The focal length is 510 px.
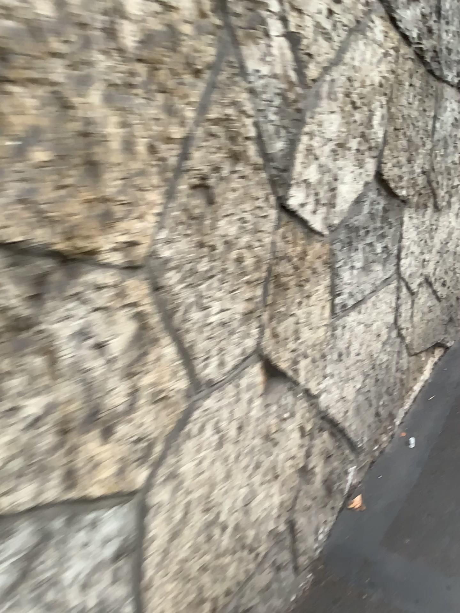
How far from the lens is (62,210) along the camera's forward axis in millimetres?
619

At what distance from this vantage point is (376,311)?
5.22ft

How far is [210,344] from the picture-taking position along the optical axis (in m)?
0.93

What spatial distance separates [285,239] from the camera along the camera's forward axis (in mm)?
1072

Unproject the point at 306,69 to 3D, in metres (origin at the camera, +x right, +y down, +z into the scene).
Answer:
(0.16, -0.47, 1.03)

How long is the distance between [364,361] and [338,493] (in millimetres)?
423

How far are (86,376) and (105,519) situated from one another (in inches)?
9.4

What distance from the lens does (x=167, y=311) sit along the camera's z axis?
2.68 ft

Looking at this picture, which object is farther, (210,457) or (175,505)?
(210,457)

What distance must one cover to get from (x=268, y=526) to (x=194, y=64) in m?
1.02

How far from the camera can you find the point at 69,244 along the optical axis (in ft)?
2.09

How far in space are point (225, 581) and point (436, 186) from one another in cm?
137

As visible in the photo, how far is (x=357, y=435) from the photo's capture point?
1657 mm

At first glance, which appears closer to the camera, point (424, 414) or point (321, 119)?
point (321, 119)

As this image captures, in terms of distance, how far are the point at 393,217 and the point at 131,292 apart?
3.63ft

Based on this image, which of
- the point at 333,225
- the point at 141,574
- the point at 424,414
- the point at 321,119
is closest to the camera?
the point at 141,574

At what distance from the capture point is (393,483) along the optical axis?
67.0 inches

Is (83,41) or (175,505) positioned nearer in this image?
(83,41)

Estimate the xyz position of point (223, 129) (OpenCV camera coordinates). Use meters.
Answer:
(-0.01, -0.28, 0.85)

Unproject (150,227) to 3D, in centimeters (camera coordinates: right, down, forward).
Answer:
(-11, -11, 75)

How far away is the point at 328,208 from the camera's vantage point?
1.22 meters

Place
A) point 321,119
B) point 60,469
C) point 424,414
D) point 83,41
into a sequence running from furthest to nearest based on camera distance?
1. point 424,414
2. point 321,119
3. point 60,469
4. point 83,41

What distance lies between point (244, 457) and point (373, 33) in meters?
1.06
